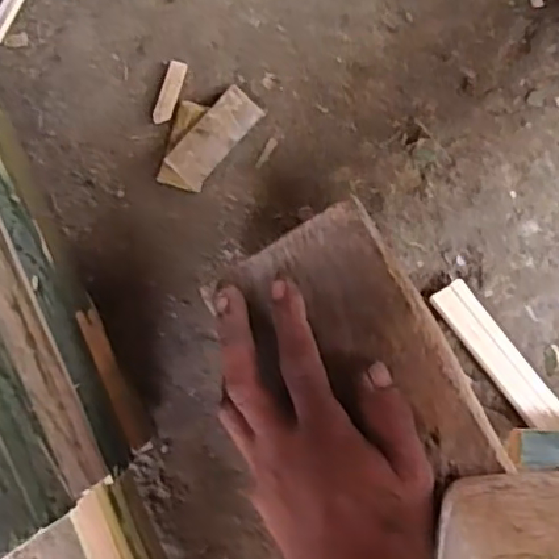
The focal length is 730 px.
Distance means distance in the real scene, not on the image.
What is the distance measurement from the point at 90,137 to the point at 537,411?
0.362 meters

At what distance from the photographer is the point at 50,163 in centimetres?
52.8

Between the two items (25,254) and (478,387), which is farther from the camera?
(478,387)

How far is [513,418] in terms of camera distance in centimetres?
49.0

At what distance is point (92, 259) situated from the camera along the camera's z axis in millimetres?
527

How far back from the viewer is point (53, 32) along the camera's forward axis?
54.1 centimetres

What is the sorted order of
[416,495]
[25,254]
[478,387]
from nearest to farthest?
1. [416,495]
2. [25,254]
3. [478,387]

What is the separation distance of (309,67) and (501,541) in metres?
0.341

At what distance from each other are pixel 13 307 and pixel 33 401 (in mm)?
54

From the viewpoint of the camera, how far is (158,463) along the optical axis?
0.538 metres

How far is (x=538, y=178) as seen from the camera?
489mm

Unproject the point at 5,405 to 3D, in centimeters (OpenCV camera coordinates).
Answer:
(-12.2, 5.6, 32.5)

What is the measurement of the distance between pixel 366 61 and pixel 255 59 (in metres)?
0.079

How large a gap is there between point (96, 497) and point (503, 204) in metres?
0.325

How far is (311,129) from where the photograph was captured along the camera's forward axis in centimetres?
50.8

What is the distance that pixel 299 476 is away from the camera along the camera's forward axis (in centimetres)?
36.5

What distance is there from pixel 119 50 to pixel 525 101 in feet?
0.956

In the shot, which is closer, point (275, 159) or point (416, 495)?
point (416, 495)

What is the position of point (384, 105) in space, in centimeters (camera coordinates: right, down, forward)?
(7.3, -12.1, 50.7)

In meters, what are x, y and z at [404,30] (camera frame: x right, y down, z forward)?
(0.087, -0.173, 0.506)

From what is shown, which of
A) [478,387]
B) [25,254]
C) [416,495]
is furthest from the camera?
[478,387]

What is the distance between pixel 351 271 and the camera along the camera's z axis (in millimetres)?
380

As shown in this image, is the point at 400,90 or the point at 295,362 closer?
the point at 295,362
